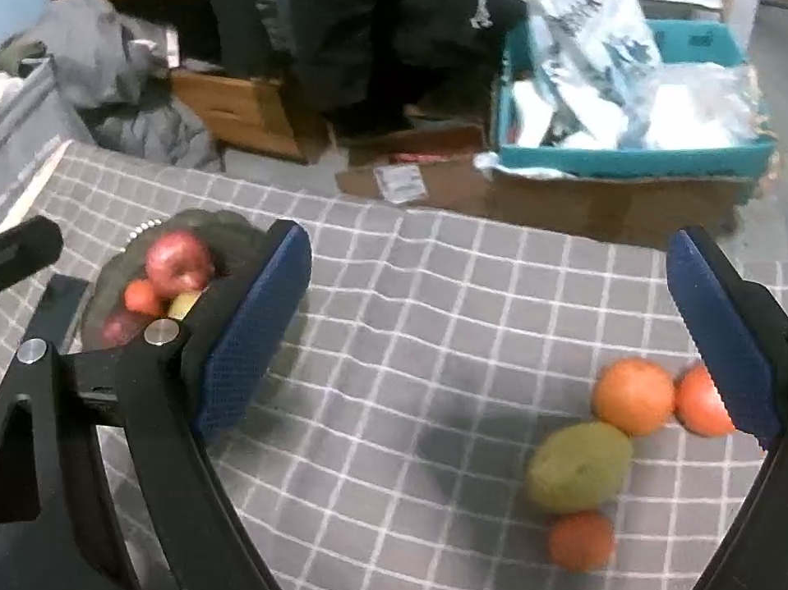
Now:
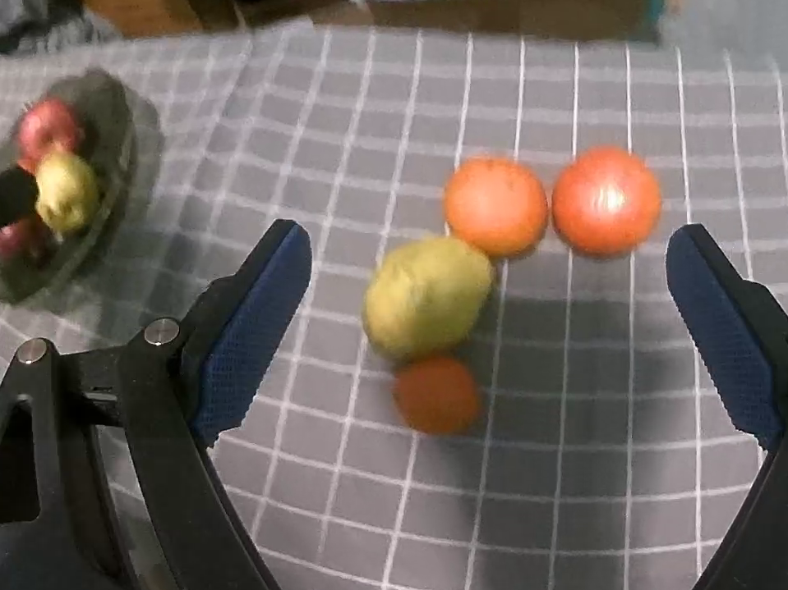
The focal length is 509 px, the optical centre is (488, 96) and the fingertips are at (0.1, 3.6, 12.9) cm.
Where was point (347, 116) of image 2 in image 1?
[498, 307]
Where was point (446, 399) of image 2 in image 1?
[593, 544]
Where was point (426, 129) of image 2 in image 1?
[569, 324]
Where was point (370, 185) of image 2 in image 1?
[521, 370]
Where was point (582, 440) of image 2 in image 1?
[681, 570]
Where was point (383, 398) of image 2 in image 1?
[530, 542]
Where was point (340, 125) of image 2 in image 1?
[492, 314]
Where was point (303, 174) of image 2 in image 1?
[460, 356]
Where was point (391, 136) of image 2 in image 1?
[539, 329]
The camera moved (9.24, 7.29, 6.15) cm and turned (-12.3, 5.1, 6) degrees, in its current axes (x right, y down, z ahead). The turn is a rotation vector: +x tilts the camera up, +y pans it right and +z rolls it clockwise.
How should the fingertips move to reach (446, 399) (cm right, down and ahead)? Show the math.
Same point in image 1: (593, 544)
Lens distortion: too large to triangulate
Estimated depth ≈ 22.2 cm
Right of the camera ≈ -2.1 cm
Down from the camera ≈ 15.2 cm
From the fingertips = (right, down, depth) - fingertips = (-2.1, 15.2, 22.2) - (0.1, 3.6, 12.9) = (-2.2, 11.6, 9.3) cm
If I closed now, would that point be between the fingertips? no
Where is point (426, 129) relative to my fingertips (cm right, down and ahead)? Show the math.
Same point in image 1: (569, 324)
Lens distortion: too large to triangulate
Estimated depth ≈ 36.8 cm
Right of the camera = (x - centre x) × depth / focal length = (426 - 488) × 36.8 / 509 = -4.5 cm
Down from the camera = (y - centre y) × depth / focal length = (129 - 96) × 36.8 / 509 = 2.4 cm
From the fingertips = (right, down, depth) - fingertips = (-4.5, 2.4, 36.8) - (0.1, 3.6, 12.9) = (-4.6, -1.2, 23.9) cm
If I closed now, would that point be between the fingertips? no
